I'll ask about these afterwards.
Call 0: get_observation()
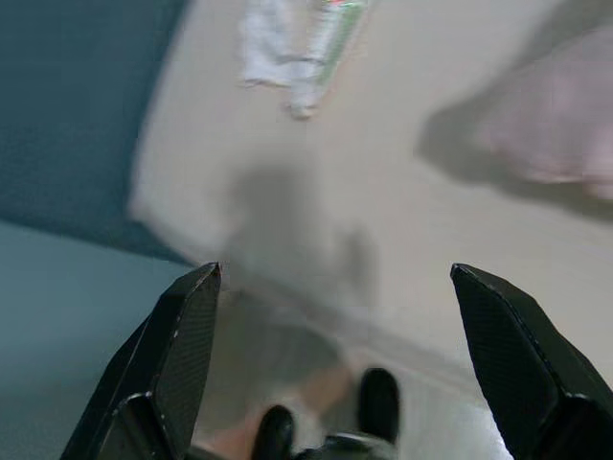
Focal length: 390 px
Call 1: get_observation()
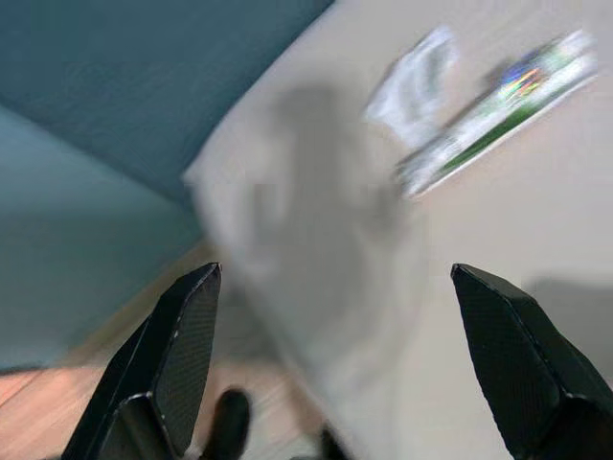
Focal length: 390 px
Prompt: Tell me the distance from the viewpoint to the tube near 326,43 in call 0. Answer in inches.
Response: 12.0in, roughly.

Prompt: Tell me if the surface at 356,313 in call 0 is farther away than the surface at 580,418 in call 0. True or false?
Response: true

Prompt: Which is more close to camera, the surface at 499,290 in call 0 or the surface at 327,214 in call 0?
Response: That would be the surface at 499,290 in call 0.

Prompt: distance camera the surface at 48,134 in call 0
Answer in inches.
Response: 13.2in.

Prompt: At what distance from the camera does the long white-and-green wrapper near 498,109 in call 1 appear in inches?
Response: Around 9.3in.

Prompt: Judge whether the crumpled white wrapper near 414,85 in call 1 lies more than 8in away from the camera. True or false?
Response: true

